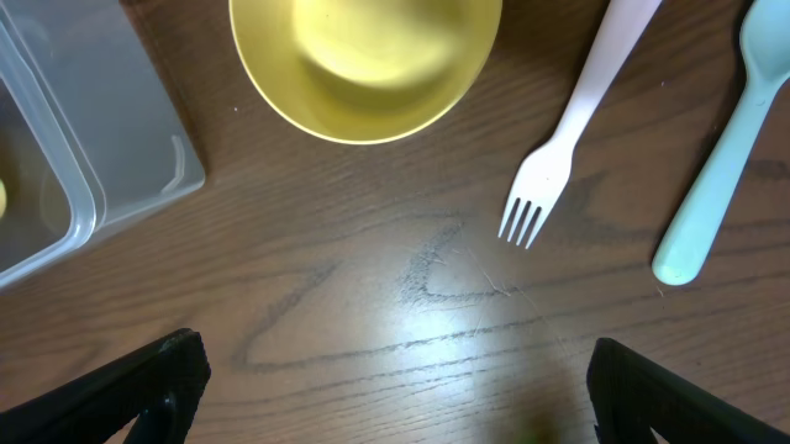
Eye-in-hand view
**To get the pale blue handle centred in the shot as soon as possible, should the camera turn right or left?**
right

**If you were aiming the camera, would you swing it right or left to put the pale blue handle dead centre?**
right

